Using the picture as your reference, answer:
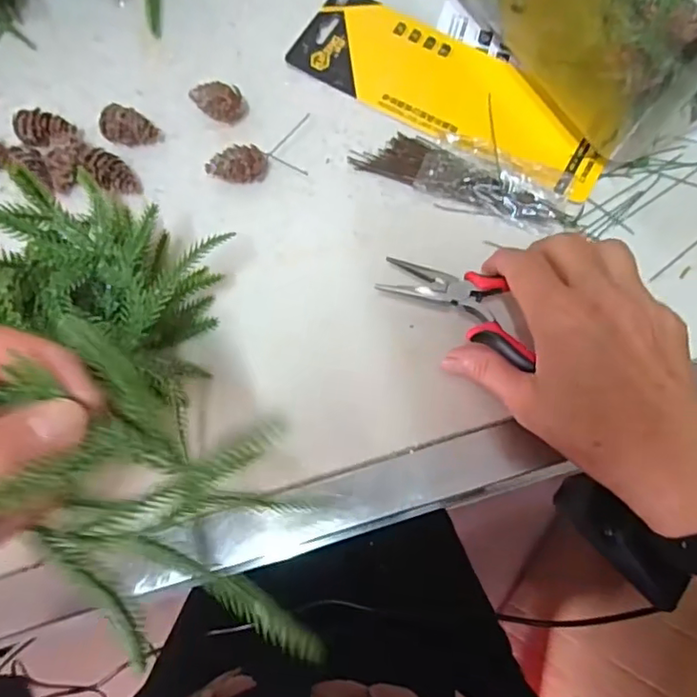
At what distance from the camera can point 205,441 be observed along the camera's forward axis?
1.053ft

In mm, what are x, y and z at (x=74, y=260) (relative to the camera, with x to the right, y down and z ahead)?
(-135, -44, 286)

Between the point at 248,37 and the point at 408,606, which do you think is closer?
the point at 248,37

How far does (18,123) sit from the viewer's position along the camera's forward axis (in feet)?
1.200

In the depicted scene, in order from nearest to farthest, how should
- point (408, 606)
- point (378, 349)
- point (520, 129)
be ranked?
1. point (378, 349)
2. point (520, 129)
3. point (408, 606)

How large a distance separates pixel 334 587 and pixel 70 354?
36.3 centimetres

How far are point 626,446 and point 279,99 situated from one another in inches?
11.95

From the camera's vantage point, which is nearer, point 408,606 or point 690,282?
point 690,282

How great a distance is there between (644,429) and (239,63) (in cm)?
34.6

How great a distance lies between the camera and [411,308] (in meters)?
0.340

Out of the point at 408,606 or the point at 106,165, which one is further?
the point at 408,606

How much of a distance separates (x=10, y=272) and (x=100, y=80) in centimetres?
20.2

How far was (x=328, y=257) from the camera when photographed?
0.355 metres

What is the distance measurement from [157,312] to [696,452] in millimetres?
252

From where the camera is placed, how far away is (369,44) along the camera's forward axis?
396 mm

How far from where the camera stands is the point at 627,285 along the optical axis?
277 millimetres

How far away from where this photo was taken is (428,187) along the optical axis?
0.358 metres

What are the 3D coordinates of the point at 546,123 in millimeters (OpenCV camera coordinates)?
(130, -148, 374)

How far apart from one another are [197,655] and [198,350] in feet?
0.837

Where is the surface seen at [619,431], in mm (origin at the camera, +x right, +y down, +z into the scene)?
(114, 35, 242)

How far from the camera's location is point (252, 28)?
0.408m

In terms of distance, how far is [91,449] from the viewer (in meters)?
0.172

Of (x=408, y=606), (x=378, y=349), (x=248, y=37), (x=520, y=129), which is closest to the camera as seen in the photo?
(x=378, y=349)
